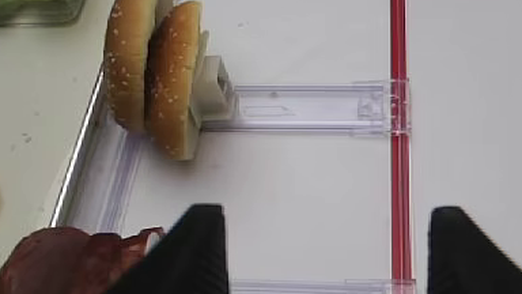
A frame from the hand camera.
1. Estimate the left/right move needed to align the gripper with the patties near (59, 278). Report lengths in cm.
12.0 cm to the left
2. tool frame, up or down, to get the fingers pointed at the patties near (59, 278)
down
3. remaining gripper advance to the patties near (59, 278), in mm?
148 mm
